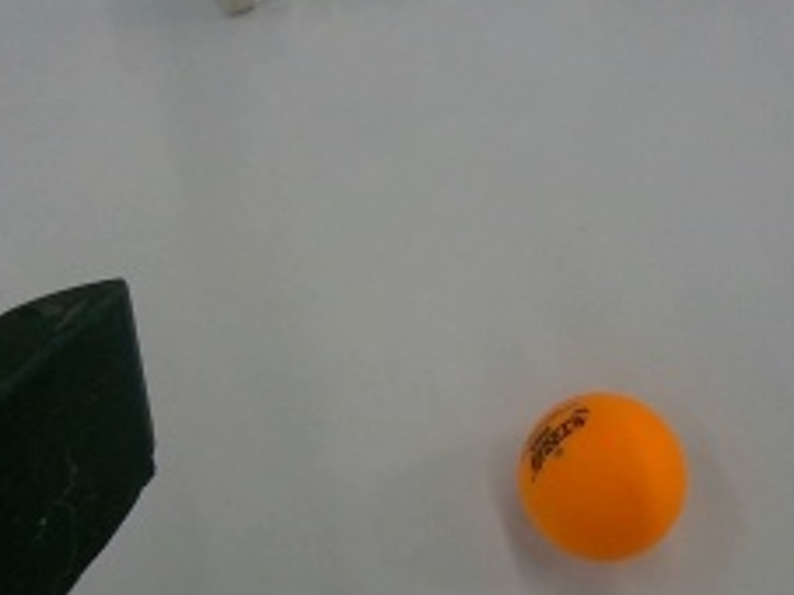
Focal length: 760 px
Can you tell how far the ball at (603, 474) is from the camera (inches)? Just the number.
6.7
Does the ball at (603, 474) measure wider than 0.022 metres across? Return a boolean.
true
